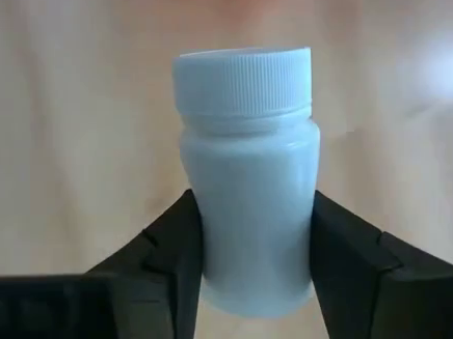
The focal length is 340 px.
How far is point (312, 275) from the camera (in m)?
0.093
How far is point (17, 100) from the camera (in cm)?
17.4
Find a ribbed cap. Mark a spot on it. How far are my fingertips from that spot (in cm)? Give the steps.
Where the fingertips would meet: at (260, 207), depth ≈ 10.9 cm
Ribbed cap: at (237, 83), depth ≈ 6.8 cm
Ahead = object depth - fingertip depth = 6.8 - 10.9 = -4.1 cm
Right of the fingertips ≈ -0.9 cm
Down from the fingertips ≈ -3.2 cm
Distance = √(ahead² + right² + down²) = √((-4.1)² + (-0.9)² + (-3.2)²) = 5.3 cm
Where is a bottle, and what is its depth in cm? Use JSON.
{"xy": [248, 142], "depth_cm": 7.3}
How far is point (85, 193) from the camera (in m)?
0.182
